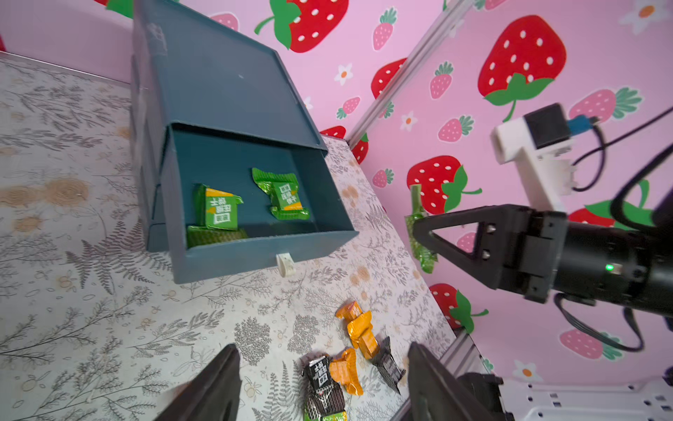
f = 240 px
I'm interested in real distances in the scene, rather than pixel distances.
Measured point to point, the point at (x=92, y=41) and the point at (x=177, y=191) are 45.2 cm apart.
Along the camera's viewing axis, the point at (x=332, y=58) is 65.5 cm out.
The distance from the camera to the point at (x=362, y=150) is 94.3 cm.
